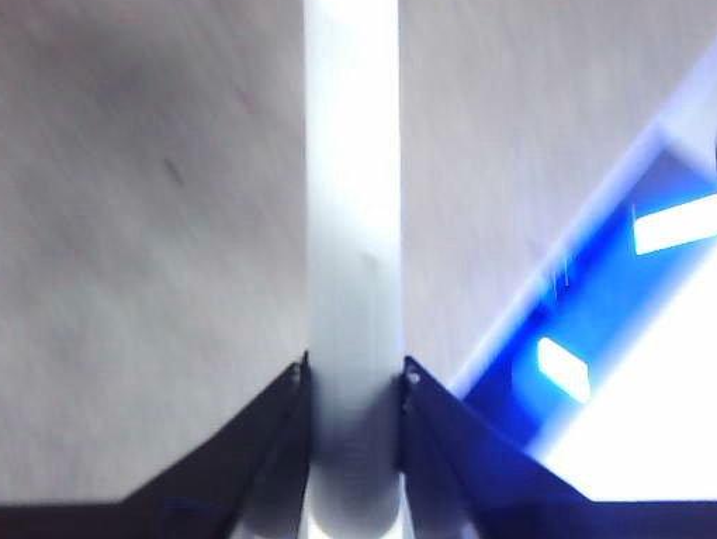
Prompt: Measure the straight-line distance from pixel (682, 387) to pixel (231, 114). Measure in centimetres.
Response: 22.2 cm

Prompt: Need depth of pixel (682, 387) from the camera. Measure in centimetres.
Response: 27.2 cm

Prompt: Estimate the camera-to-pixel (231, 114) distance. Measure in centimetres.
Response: 26.9 cm

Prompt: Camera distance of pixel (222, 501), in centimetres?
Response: 7.9 cm

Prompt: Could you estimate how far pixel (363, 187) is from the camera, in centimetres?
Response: 11.2 cm

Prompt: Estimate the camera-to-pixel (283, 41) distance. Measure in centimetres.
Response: 26.9 cm

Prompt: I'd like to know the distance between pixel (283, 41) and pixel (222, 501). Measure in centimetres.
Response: 22.8 cm

